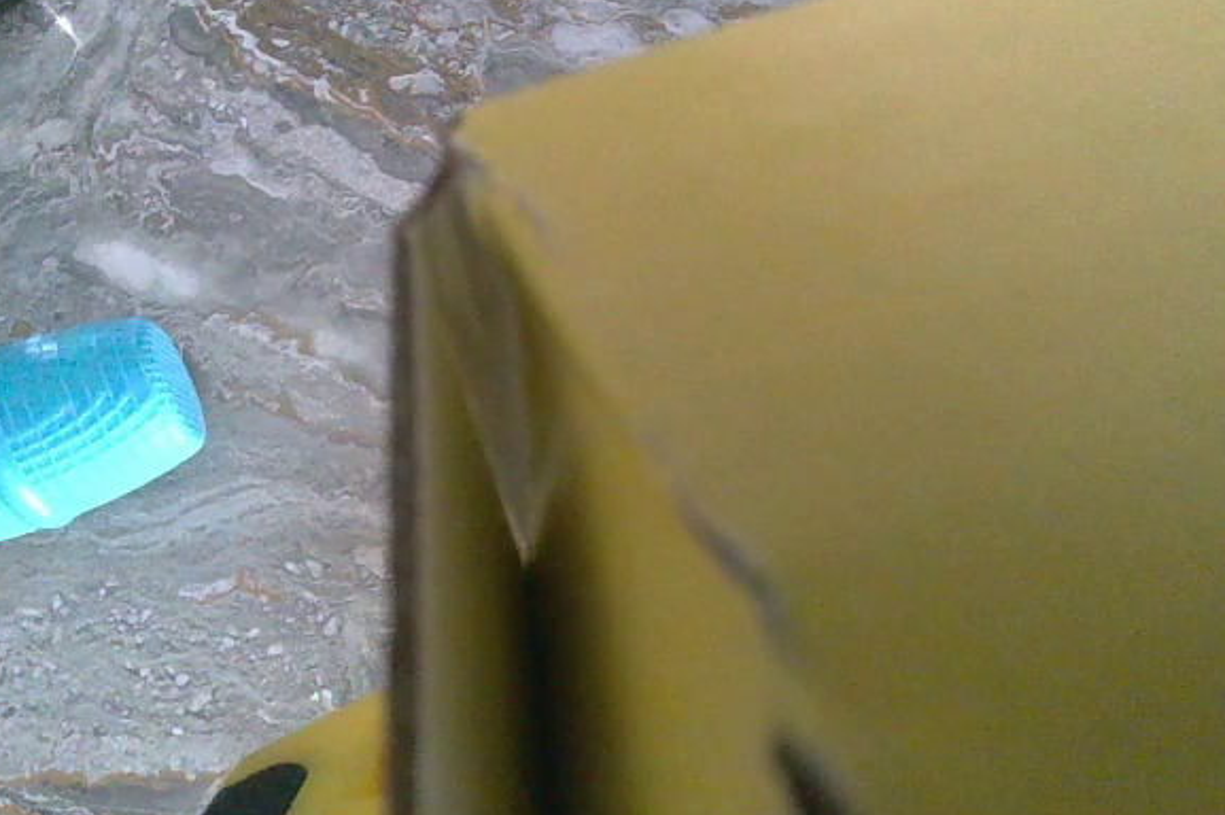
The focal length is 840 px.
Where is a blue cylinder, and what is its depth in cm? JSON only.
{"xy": [3, 446], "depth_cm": 17.9}
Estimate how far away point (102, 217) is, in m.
0.229
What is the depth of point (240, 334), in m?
0.235
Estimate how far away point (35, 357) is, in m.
0.187
